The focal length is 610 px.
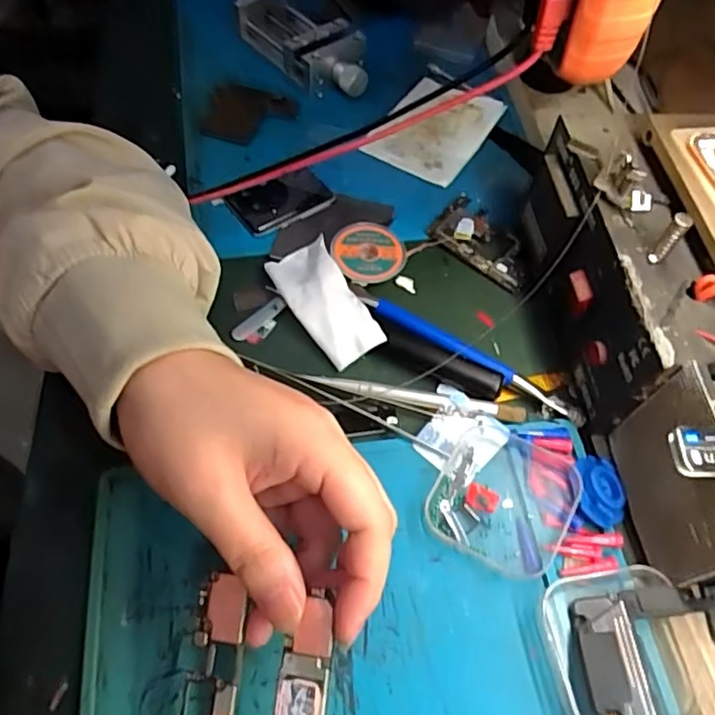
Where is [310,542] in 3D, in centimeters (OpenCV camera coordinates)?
(-2.1, 8.0, 26.3)

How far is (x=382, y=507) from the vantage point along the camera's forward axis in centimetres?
23.5

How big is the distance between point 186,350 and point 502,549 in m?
0.175

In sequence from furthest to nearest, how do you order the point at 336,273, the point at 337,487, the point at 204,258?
the point at 336,273 → the point at 204,258 → the point at 337,487

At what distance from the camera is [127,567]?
0.913ft

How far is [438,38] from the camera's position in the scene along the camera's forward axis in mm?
508

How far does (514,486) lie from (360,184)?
9.20 inches

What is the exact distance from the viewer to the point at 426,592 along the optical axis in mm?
282

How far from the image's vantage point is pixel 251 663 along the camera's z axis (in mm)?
263

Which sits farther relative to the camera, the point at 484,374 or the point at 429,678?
the point at 484,374

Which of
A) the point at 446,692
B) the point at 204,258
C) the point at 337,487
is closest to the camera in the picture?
the point at 337,487

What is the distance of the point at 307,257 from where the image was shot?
38.2cm

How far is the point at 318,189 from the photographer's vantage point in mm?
417

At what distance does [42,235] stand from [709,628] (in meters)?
0.348

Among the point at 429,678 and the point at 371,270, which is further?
the point at 371,270

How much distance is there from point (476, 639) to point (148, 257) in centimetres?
22.6

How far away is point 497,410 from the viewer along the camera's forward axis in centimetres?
32.7

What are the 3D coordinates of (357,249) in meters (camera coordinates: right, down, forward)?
(0.000, -0.067, 0.374)

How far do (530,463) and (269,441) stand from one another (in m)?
0.152

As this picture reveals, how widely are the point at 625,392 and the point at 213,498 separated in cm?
20.9

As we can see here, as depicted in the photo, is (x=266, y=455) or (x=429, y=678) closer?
(x=266, y=455)

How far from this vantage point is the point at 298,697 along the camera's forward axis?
22.4cm

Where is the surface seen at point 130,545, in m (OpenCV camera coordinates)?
(-0.105, 0.088, 0.282)
